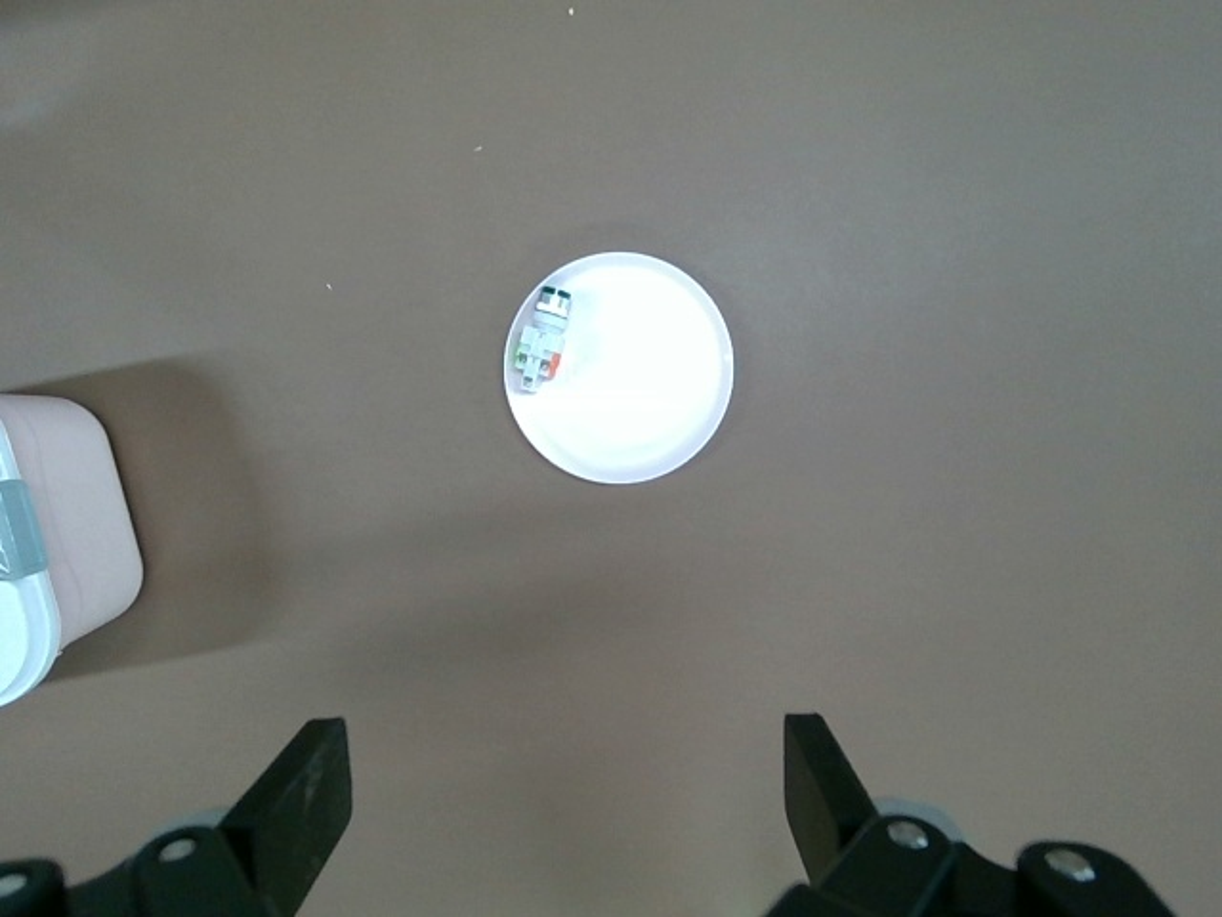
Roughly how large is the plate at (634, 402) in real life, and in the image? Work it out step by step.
Actual span: about 18.6 cm
Opposite edges: (618, 253), (618, 482)
Span in the image = 482 - 253 = 229 px
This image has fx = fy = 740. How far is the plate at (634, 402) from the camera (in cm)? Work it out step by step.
Depth = focal length * actual span / span in the image = 740 * 18.6 / 229 = 60.1 cm
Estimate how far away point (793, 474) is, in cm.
61.6
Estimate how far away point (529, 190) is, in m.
0.600
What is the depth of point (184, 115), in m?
0.605
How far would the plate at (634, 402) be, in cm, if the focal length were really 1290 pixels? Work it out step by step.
Depth = focal length * actual span / span in the image = 1290 * 18.6 / 229 = 104.8 cm
